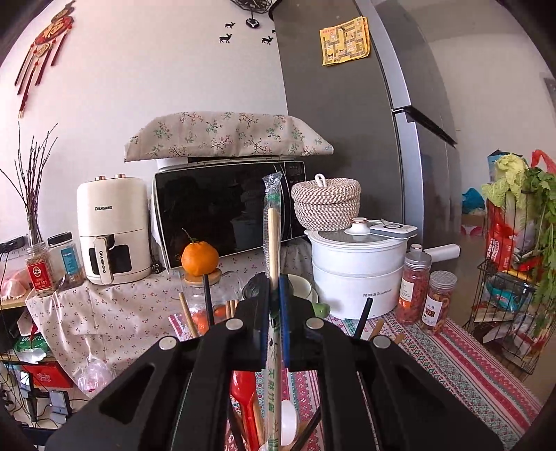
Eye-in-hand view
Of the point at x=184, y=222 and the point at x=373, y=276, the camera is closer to the point at x=373, y=276.
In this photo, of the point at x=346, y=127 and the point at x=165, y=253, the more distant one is the point at x=346, y=127.
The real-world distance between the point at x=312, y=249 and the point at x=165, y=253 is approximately 354 millimeters.
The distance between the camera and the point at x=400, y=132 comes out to 510 millimeters.
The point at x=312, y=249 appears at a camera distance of 456 millimeters.
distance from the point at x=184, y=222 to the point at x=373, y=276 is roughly 442 millimeters
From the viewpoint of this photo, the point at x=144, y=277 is 521 millimeters away.
